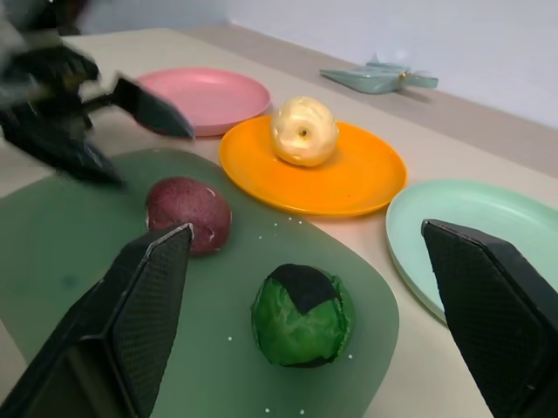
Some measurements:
- depth check: the spot at [323, 90] beyond the spot at [144, 243]?
- yep
- Distance, the spot at [250, 17] to the spot at [144, 243]? Tell me briefly.
- roughly 35.5 inches
- Tell me the distance from the viewpoint to the spot at [250, 17]. Tell me briefly.
- 33.1 inches from the camera.
- Checking: how far is the spot at [541, 239] from my camera right now? Tell me briefly.
- Close to 12.0 inches.
- I'd like the distance from the camera to the spot at [415, 60]. Tell me briefly.
- It's 25.4 inches away.
